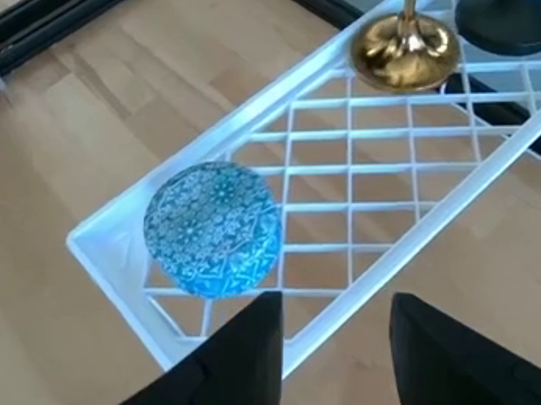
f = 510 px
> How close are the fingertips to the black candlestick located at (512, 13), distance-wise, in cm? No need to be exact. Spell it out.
Twenty-seven centimetres.
